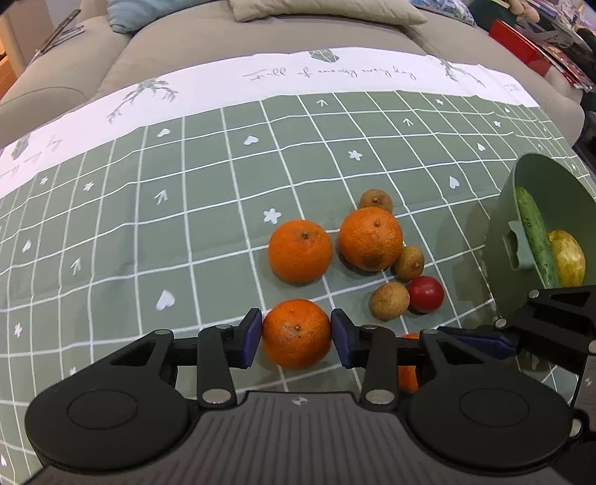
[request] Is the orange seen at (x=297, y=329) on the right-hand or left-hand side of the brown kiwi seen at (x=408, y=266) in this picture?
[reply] left
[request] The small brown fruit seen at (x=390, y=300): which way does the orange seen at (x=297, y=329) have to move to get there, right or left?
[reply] right
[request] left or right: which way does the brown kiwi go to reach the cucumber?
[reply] right
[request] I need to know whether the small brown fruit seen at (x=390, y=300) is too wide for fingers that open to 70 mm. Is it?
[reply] nope
